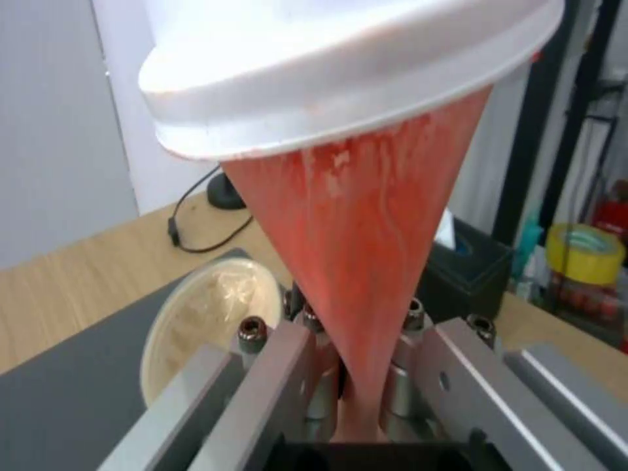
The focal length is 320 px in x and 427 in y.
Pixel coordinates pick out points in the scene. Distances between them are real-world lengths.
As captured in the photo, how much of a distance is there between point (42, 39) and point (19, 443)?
840 mm

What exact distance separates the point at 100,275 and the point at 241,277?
0.981 feet

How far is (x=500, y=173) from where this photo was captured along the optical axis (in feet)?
2.614

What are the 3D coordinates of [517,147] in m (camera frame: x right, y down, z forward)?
(0.392, -0.126, 0.609)

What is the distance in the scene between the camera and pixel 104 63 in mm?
935

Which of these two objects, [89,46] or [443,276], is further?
[89,46]

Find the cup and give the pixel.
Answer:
(357, 216)

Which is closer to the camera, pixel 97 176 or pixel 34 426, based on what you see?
pixel 34 426

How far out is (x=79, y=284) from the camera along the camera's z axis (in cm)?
55.1

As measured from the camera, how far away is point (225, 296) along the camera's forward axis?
45.8cm

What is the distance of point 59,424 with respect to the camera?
365mm

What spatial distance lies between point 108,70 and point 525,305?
1155 mm

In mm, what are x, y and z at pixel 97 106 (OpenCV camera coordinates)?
(-662, -291, 955)

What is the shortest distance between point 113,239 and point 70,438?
37.1 centimetres

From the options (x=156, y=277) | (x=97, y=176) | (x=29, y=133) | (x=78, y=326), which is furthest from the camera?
(x=97, y=176)

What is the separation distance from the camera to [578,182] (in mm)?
1265

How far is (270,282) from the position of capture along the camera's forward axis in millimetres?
443

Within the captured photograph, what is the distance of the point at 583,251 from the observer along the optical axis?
639mm
